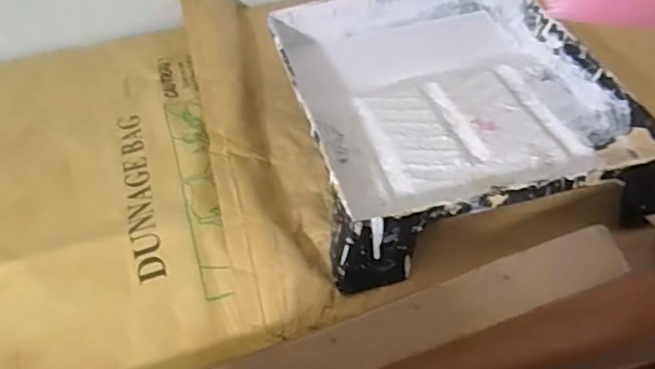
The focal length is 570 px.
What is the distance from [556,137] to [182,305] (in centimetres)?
38.0

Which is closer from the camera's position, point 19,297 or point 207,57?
point 19,297

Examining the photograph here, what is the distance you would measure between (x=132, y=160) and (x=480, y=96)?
0.373 metres

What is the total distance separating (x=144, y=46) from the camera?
29.09 inches

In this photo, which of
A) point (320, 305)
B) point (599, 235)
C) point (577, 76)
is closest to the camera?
point (599, 235)

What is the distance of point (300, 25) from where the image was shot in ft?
2.266

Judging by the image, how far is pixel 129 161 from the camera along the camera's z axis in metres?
0.593

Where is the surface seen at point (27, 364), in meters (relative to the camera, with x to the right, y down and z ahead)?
(-0.243, 0.146, 0.444)

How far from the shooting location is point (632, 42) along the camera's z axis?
677 millimetres

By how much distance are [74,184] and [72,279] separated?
0.425 feet

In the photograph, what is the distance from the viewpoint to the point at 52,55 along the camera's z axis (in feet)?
2.399

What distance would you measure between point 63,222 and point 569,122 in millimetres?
499

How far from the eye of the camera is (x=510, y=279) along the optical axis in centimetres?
40.2

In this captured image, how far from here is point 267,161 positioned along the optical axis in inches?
22.77

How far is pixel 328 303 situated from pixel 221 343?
0.310 ft

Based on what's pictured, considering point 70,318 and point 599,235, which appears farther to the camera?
point 70,318

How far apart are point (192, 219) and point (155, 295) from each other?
7.8 centimetres

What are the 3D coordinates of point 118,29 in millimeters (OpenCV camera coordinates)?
(-309, -229, 830)

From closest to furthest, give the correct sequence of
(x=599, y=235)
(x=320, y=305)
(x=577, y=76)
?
(x=599, y=235) < (x=320, y=305) < (x=577, y=76)

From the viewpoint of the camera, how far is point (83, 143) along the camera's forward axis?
0.619 m

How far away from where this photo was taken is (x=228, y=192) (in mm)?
512

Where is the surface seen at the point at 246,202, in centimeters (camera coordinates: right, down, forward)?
(-7.4, 1.6, 51.1)

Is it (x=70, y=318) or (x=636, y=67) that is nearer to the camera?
(x=70, y=318)
